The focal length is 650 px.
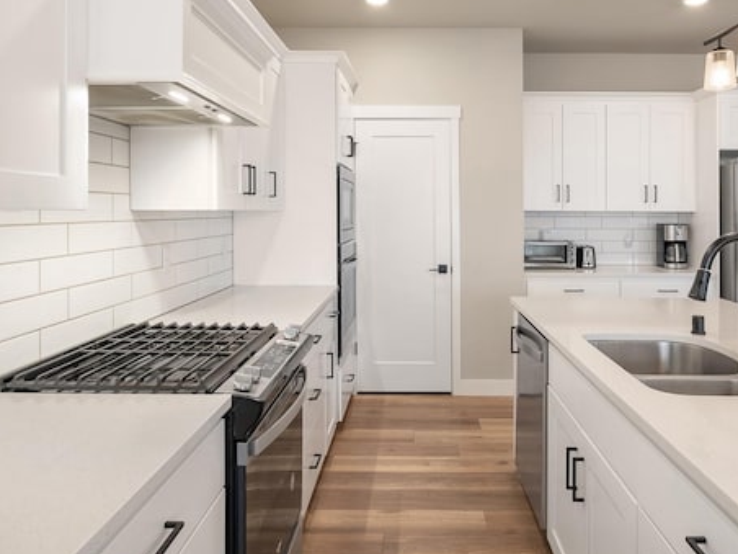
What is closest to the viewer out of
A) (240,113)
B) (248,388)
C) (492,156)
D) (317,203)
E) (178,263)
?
(248,388)

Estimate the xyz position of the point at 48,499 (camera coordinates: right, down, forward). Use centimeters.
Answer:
(-45, 31, 95)

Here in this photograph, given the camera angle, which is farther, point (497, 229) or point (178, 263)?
point (497, 229)

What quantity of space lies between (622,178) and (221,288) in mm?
3221

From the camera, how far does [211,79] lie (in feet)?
6.43

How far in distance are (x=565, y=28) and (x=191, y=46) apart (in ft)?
12.1

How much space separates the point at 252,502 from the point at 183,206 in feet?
4.12

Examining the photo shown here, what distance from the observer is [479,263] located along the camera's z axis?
481 cm

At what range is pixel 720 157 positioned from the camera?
192 inches

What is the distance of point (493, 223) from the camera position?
15.7ft

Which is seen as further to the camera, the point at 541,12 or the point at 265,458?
the point at 541,12

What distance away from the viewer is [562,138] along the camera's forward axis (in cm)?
498

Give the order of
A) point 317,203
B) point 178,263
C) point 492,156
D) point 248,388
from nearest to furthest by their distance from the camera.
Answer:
point 248,388
point 178,263
point 317,203
point 492,156

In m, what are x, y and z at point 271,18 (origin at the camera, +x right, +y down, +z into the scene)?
(-0.68, -1.82, 4.63)

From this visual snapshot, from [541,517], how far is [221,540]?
1515mm

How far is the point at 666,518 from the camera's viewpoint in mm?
1212

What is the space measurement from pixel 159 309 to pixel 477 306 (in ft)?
8.96

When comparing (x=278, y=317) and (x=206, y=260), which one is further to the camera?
(x=206, y=260)

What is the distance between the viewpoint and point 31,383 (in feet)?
5.13

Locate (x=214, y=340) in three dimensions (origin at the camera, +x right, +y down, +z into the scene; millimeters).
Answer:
(-486, 201, 2095)

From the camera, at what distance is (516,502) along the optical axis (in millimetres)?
2965

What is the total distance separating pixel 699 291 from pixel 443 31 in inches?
138

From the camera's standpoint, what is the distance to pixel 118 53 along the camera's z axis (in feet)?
5.32
